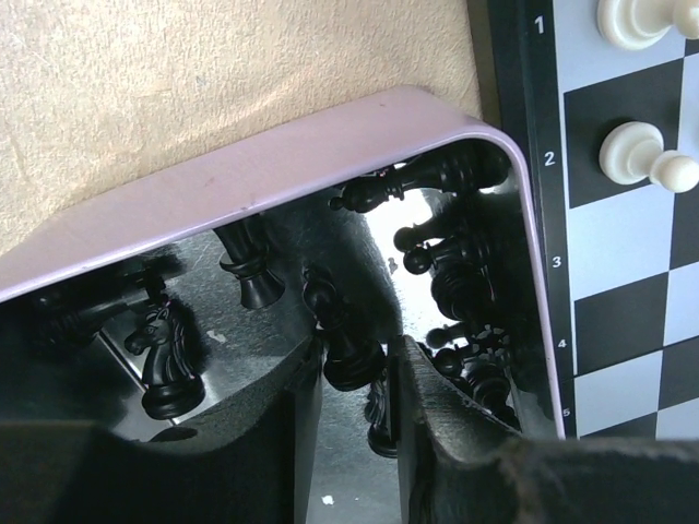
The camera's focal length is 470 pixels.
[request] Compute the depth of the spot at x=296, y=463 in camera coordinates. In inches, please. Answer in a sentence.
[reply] The depth of the spot at x=296, y=463 is 3.7 in.
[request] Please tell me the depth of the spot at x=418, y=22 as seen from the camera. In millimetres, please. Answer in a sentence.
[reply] In camera coordinates, the spot at x=418, y=22 has a depth of 114 mm.
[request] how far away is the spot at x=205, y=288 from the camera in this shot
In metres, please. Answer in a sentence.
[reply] Measured from the camera, the spot at x=205, y=288 is 0.138 m away.
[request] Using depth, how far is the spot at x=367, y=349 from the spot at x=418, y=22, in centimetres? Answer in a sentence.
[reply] The actual distance between the spot at x=367, y=349 and the spot at x=418, y=22 is close to 9.0 cm.
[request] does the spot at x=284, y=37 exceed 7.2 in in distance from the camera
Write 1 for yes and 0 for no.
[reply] 0
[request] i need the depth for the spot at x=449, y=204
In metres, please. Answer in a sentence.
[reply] From where the picture was taken, the spot at x=449, y=204 is about 0.131 m away.
